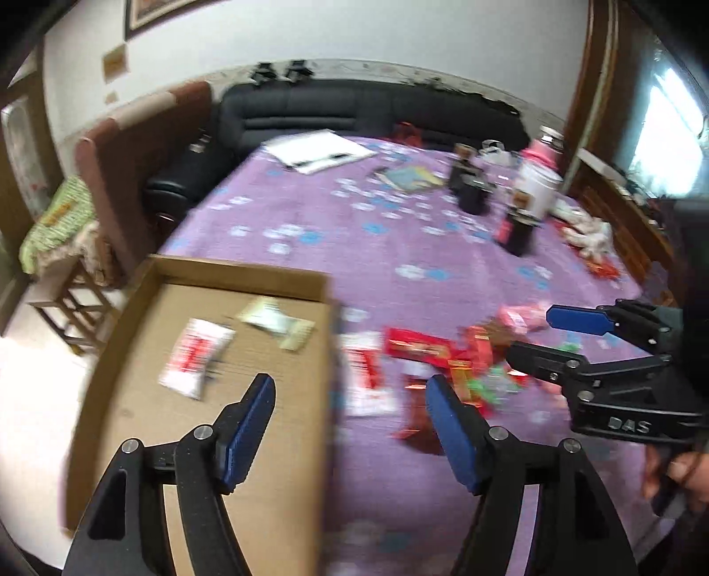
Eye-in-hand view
What's farther from the viewpoint: pixel (205, 197) or the cardboard tray at (248, 270)?
a: pixel (205, 197)
b: the cardboard tray at (248, 270)
a: pixel (205, 197)

What's farther from the viewpoint: pixel (258, 349) or pixel (325, 159)?
a: pixel (325, 159)
b: pixel (258, 349)
a: pixel (325, 159)

What's farther from the viewpoint: pixel (441, 317) or pixel (275, 102)?
a: pixel (275, 102)
b: pixel (441, 317)
a: pixel (275, 102)

What's farther from the viewpoint: pixel (507, 450) or pixel (333, 109)?
a: pixel (333, 109)
b: pixel (507, 450)
a: pixel (333, 109)

